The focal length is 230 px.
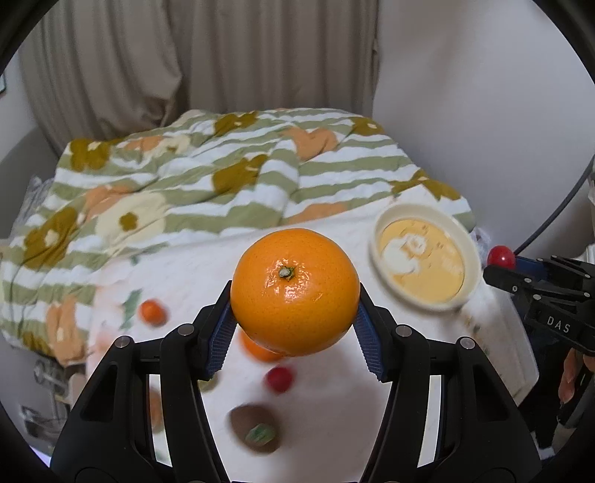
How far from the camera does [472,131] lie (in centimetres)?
60.9

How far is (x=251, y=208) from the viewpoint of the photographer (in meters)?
0.546

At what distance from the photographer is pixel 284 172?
679 millimetres

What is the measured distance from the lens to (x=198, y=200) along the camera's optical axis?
2.153 ft

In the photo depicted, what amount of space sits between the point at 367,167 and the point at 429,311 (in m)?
0.629

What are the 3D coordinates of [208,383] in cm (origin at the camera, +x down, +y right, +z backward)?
(18.2, -10.1, -20.6)

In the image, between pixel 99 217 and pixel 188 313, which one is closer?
pixel 188 313

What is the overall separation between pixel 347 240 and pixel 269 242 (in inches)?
10.76

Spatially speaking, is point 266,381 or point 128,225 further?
point 128,225

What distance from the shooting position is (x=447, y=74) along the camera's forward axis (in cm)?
61.1

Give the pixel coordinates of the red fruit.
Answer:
[501,256]

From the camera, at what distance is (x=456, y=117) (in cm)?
66.4

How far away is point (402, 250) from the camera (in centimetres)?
33.0

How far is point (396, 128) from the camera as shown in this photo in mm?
1073

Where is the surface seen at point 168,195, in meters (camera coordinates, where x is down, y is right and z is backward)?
(-0.101, -0.399, -0.634)

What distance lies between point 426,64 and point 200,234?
3.651 ft

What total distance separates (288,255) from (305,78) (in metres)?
1.379

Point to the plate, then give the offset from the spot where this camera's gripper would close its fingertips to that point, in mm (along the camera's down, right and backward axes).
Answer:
(472,256), offset (14, 294, -163)

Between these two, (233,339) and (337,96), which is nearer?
(233,339)
